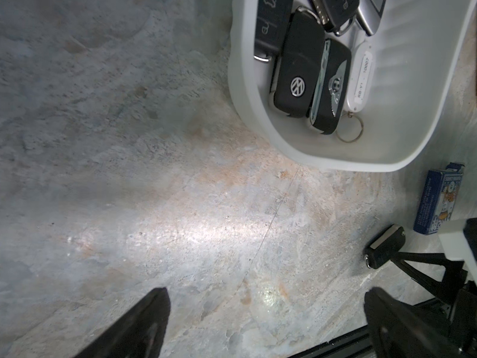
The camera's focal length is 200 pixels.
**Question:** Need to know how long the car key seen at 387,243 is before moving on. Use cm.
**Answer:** About 6.8 centimetres.

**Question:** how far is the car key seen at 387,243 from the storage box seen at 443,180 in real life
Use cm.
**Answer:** About 11.8 centimetres.

